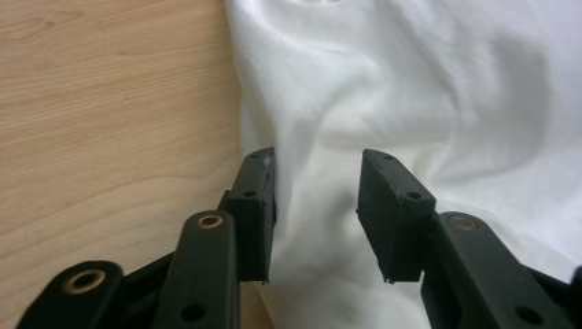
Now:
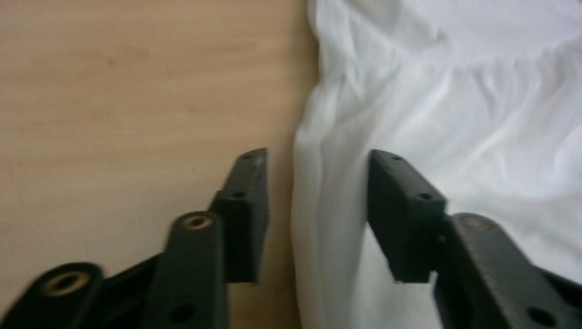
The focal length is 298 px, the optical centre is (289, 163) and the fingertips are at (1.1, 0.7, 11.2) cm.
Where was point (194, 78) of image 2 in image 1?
[124, 29]
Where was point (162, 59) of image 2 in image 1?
[95, 18]
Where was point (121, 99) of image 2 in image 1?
[61, 53]
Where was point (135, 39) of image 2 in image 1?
[70, 5]
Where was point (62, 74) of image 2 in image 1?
[8, 41]
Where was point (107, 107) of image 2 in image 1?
[50, 61]
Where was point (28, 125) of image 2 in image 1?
out of view
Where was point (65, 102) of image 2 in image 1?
[12, 61]
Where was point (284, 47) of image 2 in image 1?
out of view
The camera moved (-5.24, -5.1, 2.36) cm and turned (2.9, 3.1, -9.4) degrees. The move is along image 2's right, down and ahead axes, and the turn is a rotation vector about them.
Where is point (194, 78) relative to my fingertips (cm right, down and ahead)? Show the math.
Same point in image 1: (124, 29)
Lens distortion: small
With the camera's turn undone = (124, 29) rotated by (-2.9, -3.1, 9.4) degrees = (130, 17)
Shift in x = 130 − 194 = -64 px
Pixels from centre = 130 − 289 = -159 px
Depth = (focal length × move right − pixels from centre × move ahead) ÷ shift = (298 × (-5.24) − (-159) × 2.36) ÷ (-64) = (-1561.52 − (-375.24)) ÷ (-64) = -1186.28 ÷ (-64) = 18.5 cm
Right of the camera = (x − centre x) × depth ÷ focal length = (194 − 289) × 18.5 ÷ 298 = -5.9 cm
Down from the camera = (y − centre y) × depth ÷ focal length = (78 − 163) × 18.5 ÷ 298 = -5.3 cm
Offset = (right, down, depth) − fingertips = (-5.9, -5.3, 18.5) − (1.1, 0.7, 11.2) = (-7.0, -6.0, 7.3) cm
Is that point where the fingertips would close? no
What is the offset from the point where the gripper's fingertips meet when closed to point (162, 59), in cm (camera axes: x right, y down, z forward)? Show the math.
Same point in image 1: (95, 18)
Lens distortion: small
With the camera's turn undone = (95, 18) rotated by (-2.9, -3.1, 9.4) degrees = (103, 1)
Shift in x = 103 − 162 = -59 px
Pixels from centre = 103 − 289 = -186 px
Depth = (focal length × move right − pixels from centre × move ahead) ÷ shift = (298 × (-5.24) − (-186) × 2.36) ÷ (-59) = (-1561.52 − (-438.96)) ÷ (-59) = -1122.56 ÷ (-59) = 19.0 cm
Right of the camera = (x − centre x) × depth ÷ focal length = (162 − 289) × 19.0 ÷ 298 = -8.1 cm
Down from the camera = (y − centre y) × depth ÷ focal length = (59 − 163) × 19.0 ÷ 298 = -6.6 cm
Offset = (right, down, depth) − fingertips = (-8.1, -6.6, 19.0) − (1.1, 0.7, 11.2) = (-9.2, -7.3, 7.8) cm
Is that point where the fingertips would close? no
